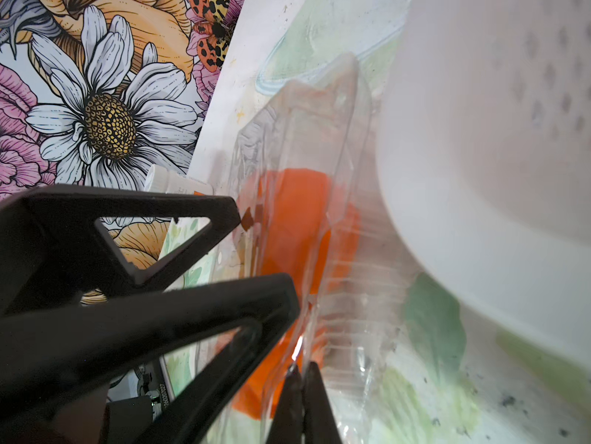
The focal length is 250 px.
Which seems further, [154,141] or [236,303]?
[154,141]

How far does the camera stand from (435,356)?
12.6 cm

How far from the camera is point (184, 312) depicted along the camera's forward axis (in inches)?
2.50

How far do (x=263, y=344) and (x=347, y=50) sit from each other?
0.24 metres

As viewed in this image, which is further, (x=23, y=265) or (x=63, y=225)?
(x=63, y=225)

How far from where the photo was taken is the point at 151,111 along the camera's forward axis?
0.49m

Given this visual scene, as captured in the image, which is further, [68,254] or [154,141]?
[154,141]

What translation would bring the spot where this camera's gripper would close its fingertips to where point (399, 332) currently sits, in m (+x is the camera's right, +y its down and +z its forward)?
(0.058, 0.006, 0.048)

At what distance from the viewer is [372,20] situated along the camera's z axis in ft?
0.70

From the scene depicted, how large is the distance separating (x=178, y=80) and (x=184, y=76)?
1.4cm

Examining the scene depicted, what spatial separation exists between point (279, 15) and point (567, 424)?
427mm

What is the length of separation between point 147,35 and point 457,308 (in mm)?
585

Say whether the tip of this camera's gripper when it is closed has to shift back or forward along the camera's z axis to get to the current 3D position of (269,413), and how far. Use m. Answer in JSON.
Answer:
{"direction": "forward", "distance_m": 0.024}

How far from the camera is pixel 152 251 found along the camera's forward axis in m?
0.55

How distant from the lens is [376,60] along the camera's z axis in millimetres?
199

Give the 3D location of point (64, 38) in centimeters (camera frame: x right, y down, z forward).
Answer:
(-35.1, -26.0, 39.5)

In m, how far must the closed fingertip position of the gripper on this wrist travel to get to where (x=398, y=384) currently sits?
0.08

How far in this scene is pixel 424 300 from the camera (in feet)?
0.45

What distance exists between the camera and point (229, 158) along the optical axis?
35.8cm

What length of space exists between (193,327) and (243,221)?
9.2cm

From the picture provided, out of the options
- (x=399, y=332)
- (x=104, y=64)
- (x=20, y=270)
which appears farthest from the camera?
(x=104, y=64)

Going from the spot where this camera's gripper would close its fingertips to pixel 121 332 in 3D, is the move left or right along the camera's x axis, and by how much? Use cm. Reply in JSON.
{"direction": "left", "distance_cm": 4.1}

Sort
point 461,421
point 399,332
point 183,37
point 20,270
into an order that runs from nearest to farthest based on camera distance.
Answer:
point 20,270
point 461,421
point 399,332
point 183,37

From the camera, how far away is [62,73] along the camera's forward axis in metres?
0.41

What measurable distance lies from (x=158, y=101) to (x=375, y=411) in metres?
0.56

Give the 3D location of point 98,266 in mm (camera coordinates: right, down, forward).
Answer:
(-98, 21, 125)

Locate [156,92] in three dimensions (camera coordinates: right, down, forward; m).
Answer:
(-0.261, -0.226, 0.482)
